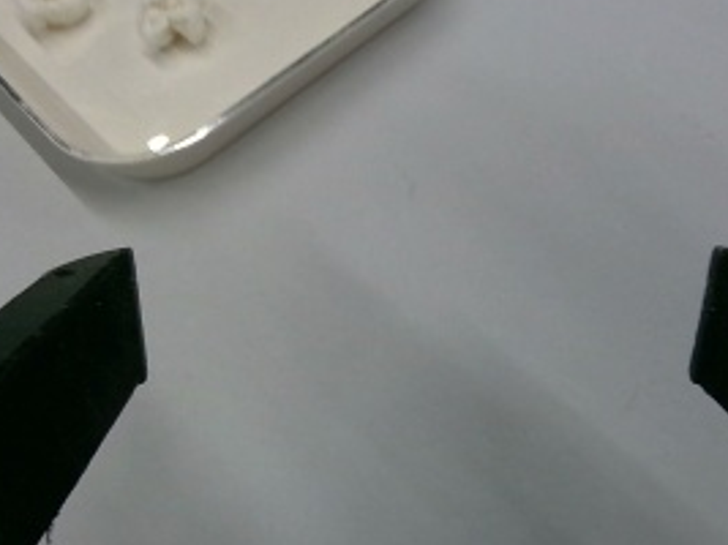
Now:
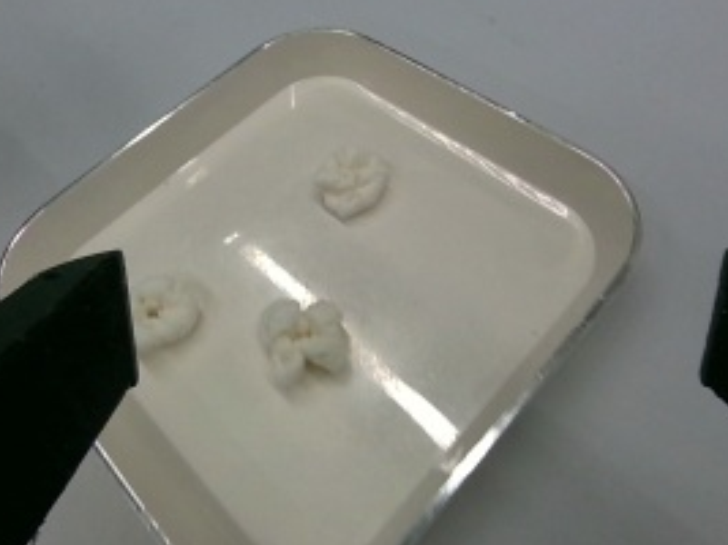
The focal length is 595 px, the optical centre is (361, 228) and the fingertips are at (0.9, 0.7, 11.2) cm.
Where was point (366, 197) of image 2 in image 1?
out of view
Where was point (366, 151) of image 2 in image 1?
out of view
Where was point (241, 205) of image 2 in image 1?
out of view
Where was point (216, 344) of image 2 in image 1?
[102, 32]
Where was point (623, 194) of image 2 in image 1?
out of view
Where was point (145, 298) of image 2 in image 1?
out of view
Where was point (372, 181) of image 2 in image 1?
out of view
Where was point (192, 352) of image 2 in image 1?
[81, 36]
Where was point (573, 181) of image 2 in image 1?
out of view
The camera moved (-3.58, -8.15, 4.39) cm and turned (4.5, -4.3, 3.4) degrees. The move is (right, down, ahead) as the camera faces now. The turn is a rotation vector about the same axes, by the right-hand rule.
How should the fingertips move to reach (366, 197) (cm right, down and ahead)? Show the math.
In image 1: out of view, so can't triangulate
Estimated depth ≈ 18.7 cm
Right of the camera = (x − centre x) × depth / focal length = (366 − 361) × 18.7 / 595 = 0.2 cm
Down from the camera = (y − centre y) × depth / focal length = (197 − 228) × 18.7 / 595 = -1.0 cm
Offset = (right, down, depth) − fingertips = (0.2, -1.0, 18.7) − (0.9, 0.7, 11.2) = (-0.7, -1.7, 7.5) cm
Would closing now pinch that exact spot? no
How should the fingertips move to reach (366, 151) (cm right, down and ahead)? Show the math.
In image 1: out of view, so can't triangulate
Estimated depth ≈ 19.4 cm
Right of the camera = (x − centre x) × depth / focal length = (366 − 361) × 19.4 / 595 = 0.2 cm
Down from the camera = (y − centre y) × depth / focal length = (151 − 228) × 19.4 / 595 = -2.5 cm
Offset = (right, down, depth) − fingertips = (0.2, -2.5, 19.4) − (0.9, 0.7, 11.2) = (-0.7, -3.2, 8.2) cm
Would closing now pinch that exact spot? no
